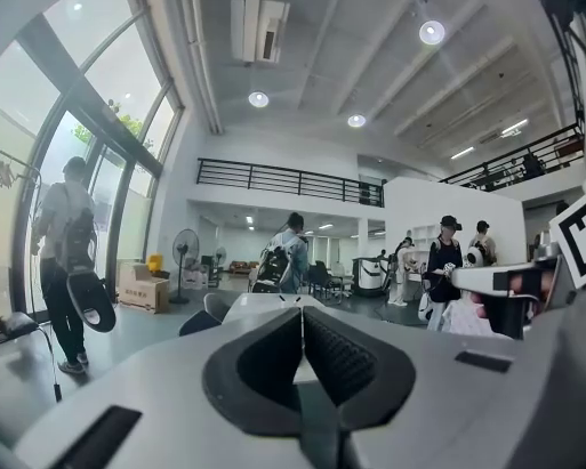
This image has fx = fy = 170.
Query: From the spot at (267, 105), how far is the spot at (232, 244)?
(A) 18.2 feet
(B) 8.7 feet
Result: A
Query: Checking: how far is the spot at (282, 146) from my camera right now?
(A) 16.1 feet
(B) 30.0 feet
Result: A
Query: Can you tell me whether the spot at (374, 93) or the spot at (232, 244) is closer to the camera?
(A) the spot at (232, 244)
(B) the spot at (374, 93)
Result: B
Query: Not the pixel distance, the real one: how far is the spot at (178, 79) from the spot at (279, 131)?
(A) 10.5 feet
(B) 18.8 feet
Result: A
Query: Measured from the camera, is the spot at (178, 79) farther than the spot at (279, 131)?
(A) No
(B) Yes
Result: A
